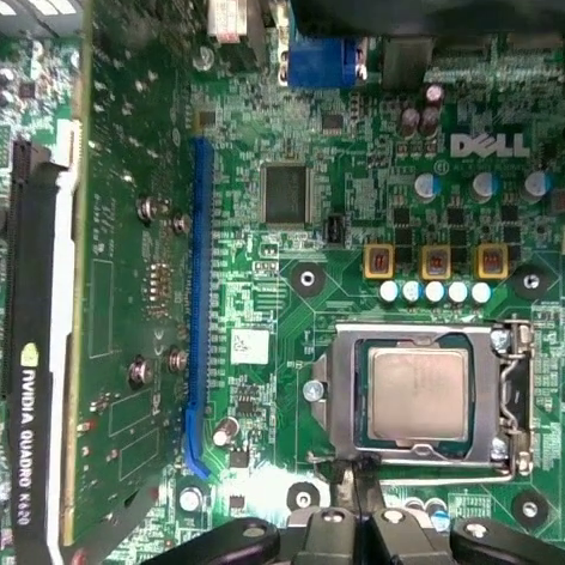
The cpu has a width of 3.2 centimeters.
From the lens, the green motherboard is about 16.7 centimeters away.
The estimated distance from the cpu at pixel x=419, y=392 to the green motherboard at pixel x=299, y=133 is 9.7 centimeters.
From where the picture was taken, the cpu is about 15.5 centimeters away.
